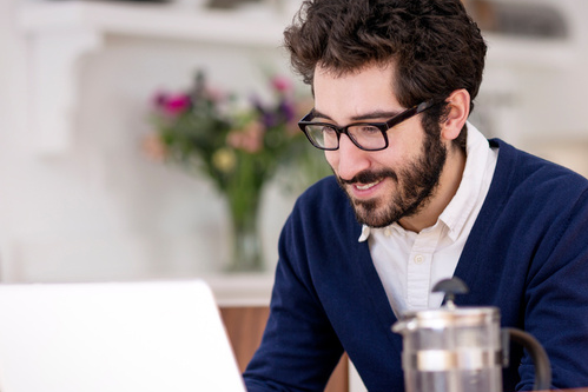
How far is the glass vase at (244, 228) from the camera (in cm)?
551.7
